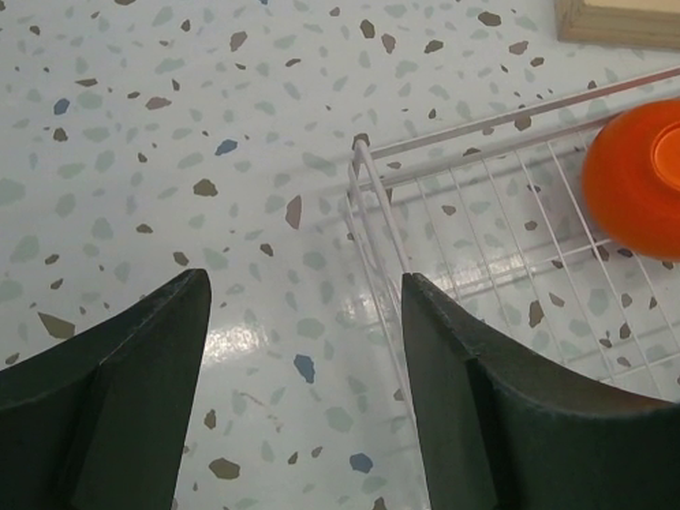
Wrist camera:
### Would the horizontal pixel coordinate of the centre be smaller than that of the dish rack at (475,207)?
yes

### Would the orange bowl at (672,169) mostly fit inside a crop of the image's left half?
no

